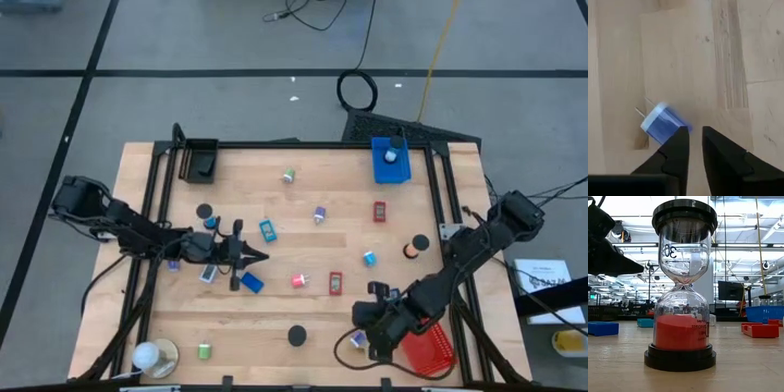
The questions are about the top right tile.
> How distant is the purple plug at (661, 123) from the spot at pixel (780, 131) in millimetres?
That's roughly 102 mm.
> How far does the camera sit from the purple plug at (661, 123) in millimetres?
Roughly 161 mm from the viewpoint.
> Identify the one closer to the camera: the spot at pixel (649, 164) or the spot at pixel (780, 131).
The spot at pixel (649, 164) is in front.
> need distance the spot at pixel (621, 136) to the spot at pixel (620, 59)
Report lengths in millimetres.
Around 75 mm, point to point.
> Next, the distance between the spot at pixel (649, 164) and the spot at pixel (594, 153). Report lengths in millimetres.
The distance is about 152 mm.
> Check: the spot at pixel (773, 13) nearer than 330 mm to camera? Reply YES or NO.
YES
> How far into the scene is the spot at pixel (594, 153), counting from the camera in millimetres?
About 191 mm.
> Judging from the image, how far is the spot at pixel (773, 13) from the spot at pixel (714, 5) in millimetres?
52 mm or so.
